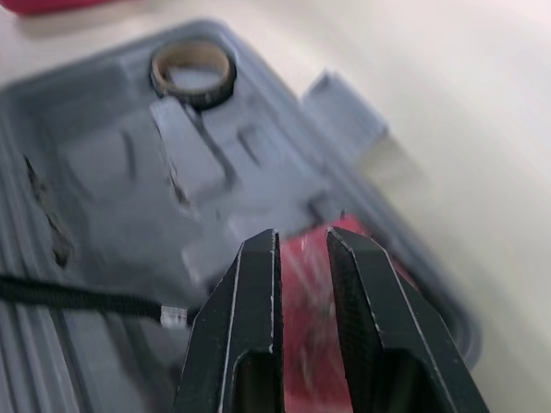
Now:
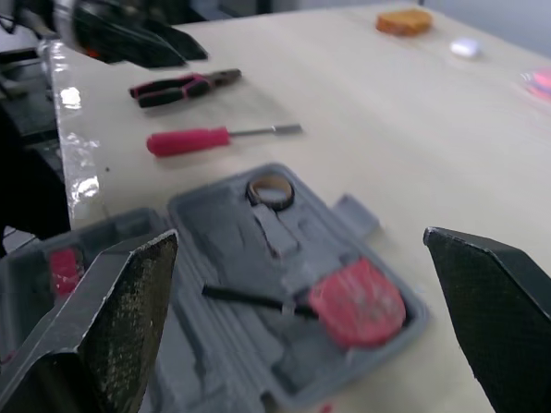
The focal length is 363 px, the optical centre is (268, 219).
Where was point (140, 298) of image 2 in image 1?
on the gripper
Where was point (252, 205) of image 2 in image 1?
[157, 99]
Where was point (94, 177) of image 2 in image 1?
out of view
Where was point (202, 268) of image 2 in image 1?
[30, 229]
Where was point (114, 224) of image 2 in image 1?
out of view
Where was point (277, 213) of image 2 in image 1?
[201, 114]
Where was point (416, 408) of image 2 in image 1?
out of view
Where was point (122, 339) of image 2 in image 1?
on the gripper
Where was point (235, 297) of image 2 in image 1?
[71, 299]
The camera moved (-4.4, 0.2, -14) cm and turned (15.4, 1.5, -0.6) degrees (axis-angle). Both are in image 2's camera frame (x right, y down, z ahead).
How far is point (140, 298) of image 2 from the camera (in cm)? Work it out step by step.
Match in image 1: it moves with the camera, so can't triangulate
Depth ≈ 7.3 cm
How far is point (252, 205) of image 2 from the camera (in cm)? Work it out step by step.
Match in image 1: (157, 99)
Lens distortion: small
Corrected for the turn = (157, 99) rotated by (-15.4, -1.5, 0.6) degrees = (153, 199)
Disparity in x = 153 - 252 = -99 px
Pixels from centre = 153 - 268 = -115 px
Depth = (focal length · move right - pixels from centre · move ahead) / disparity = (363 · (-4.4) - (-115) · (-14)) / (-99) = (-1597.2 - 1610) / (-99) = -3207.2 / (-99) = 32.4 cm
